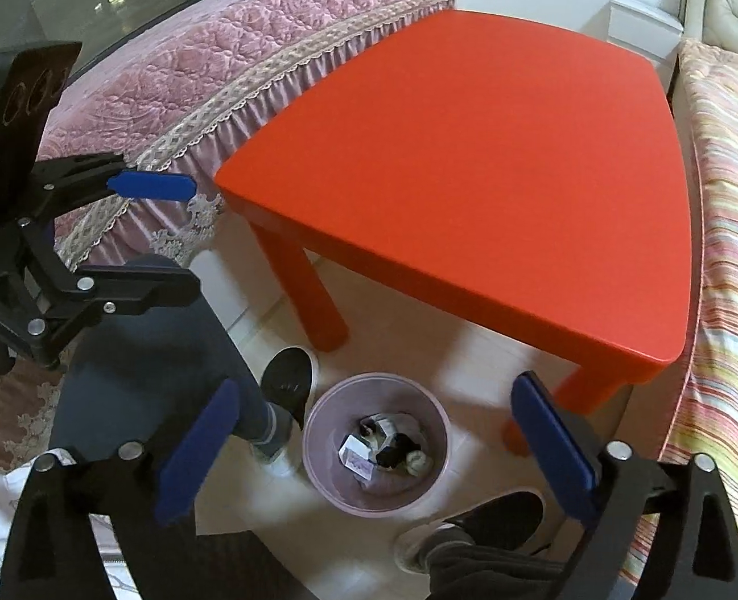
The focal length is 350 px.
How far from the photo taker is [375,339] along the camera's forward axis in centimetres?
76.2

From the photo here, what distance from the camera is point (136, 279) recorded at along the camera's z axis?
12.6 cm

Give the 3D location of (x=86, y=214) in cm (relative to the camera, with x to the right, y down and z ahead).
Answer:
(-36.5, -10.4, 33.3)

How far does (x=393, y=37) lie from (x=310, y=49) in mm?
188

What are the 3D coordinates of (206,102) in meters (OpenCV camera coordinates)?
(-0.228, -0.272, 0.395)

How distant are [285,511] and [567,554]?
1.716ft

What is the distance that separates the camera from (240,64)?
0.39 m

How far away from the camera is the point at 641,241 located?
0.794ft

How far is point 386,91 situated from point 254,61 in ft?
0.68

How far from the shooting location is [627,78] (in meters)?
0.39

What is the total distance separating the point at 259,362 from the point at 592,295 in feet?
2.29

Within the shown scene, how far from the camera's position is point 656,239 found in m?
0.24

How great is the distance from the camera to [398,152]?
344 mm

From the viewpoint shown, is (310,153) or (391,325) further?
(391,325)

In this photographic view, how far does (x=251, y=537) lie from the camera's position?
569mm

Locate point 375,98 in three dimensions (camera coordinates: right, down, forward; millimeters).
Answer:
(9, -268, 412)

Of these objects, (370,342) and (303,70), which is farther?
(370,342)

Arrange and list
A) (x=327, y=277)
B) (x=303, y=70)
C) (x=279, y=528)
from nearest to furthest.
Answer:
(x=303, y=70)
(x=279, y=528)
(x=327, y=277)

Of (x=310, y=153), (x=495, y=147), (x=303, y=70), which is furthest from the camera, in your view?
(x=303, y=70)

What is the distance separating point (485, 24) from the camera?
0.54 meters

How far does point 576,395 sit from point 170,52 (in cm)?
64.8

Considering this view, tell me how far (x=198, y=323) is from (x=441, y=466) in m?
0.35

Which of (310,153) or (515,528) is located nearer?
(310,153)
